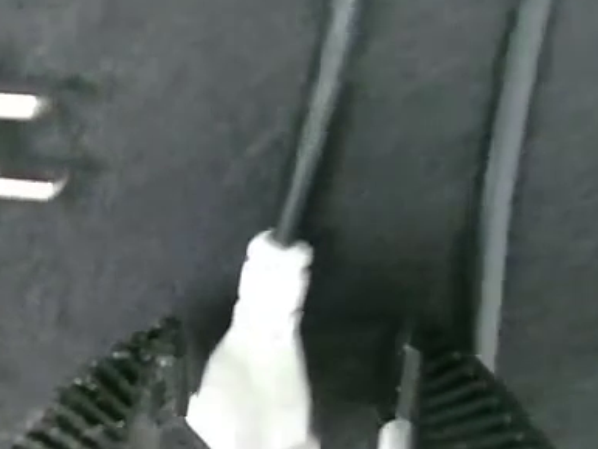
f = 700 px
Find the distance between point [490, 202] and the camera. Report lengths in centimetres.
11.7 centimetres.
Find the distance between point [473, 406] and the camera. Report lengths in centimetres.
10.5 centimetres.
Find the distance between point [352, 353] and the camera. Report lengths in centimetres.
13.4 centimetres.
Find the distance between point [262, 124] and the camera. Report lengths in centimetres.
11.0 centimetres.
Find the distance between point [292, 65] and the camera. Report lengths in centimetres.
10.6 centimetres.
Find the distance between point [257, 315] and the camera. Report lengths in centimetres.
11.9 centimetres.
